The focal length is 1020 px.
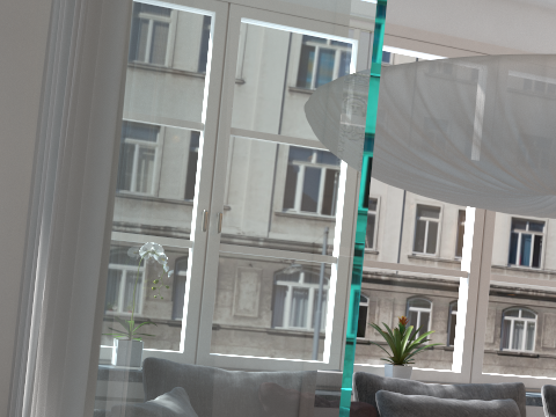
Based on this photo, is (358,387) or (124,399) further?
(358,387)

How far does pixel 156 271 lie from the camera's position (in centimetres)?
167

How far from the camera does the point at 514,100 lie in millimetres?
1979

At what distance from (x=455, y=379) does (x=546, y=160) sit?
119 inches

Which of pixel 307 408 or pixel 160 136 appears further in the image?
pixel 160 136

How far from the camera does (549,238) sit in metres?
52.8

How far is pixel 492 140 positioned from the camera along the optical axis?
82.6 inches

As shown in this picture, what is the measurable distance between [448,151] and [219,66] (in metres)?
0.95

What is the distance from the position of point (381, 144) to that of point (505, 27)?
3.07 metres

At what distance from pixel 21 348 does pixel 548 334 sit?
51444 mm

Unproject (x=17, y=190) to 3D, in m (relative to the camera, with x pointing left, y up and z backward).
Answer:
(0.86, 0.05, -3.53)

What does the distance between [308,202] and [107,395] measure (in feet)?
4.13

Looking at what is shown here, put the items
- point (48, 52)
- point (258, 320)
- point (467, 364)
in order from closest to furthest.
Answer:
1. point (258, 320)
2. point (48, 52)
3. point (467, 364)

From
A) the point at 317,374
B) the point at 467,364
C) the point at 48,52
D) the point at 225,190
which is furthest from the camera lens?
the point at 467,364

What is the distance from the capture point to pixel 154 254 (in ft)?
5.60

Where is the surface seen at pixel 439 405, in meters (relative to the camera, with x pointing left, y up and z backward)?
(-0.66, -0.81, -4.12)

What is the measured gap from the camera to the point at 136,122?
6.86 feet

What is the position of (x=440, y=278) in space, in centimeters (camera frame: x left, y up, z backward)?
(-865, -371, -5393)

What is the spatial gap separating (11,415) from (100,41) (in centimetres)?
147

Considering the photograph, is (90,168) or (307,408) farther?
(90,168)

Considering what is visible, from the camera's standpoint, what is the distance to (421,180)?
8.18 ft

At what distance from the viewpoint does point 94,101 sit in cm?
186

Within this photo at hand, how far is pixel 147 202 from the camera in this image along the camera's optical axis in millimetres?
1838
